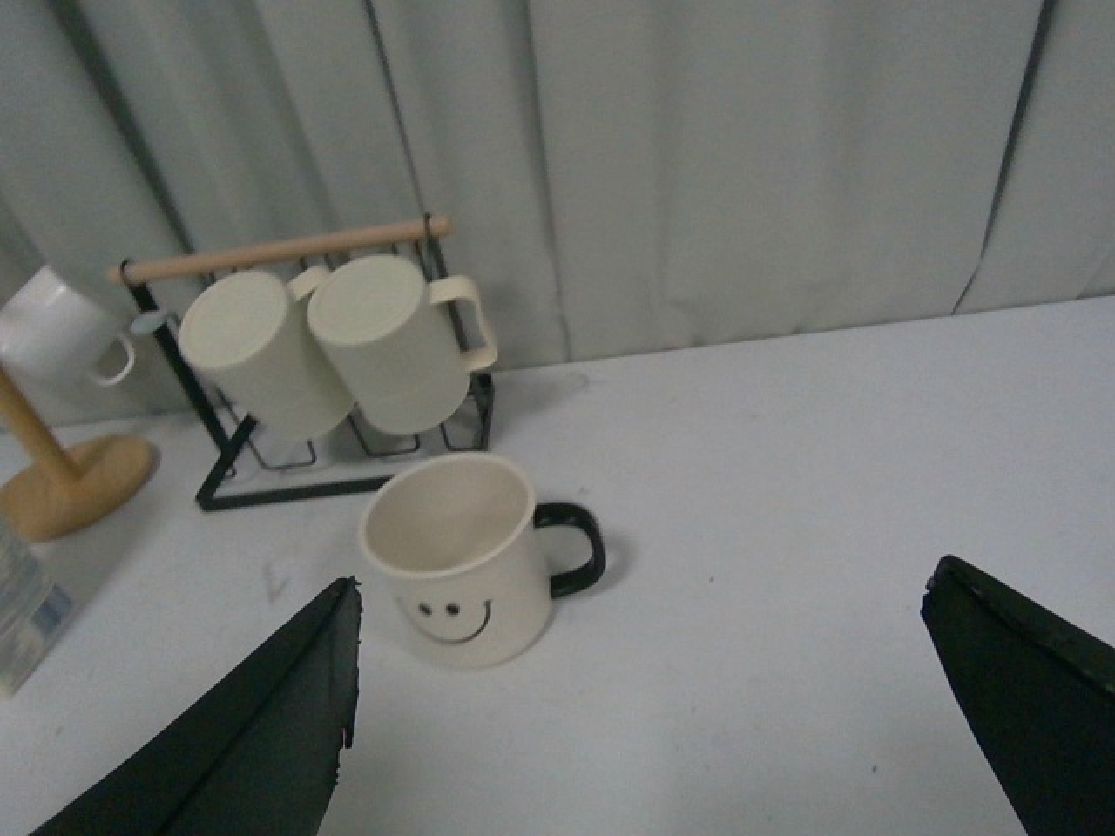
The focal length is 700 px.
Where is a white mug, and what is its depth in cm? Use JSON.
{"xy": [246, 335], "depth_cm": 41.7}
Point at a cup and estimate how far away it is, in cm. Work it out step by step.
Pixel: (446, 530)
Opposite edges: (439, 457), (532, 640)
Span in the image = sqrt((532 - 439)**2 + (640 - 457)**2) = 205 px
True span ~ 11.6 cm
Depth = focal length * true span / span in the image = 700 * 11.6 / 205 = 39.6 cm
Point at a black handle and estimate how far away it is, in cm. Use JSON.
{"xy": [579, 579], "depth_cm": 39.7}
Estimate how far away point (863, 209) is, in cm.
51.8
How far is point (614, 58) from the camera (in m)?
0.443
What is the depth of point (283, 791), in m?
0.076
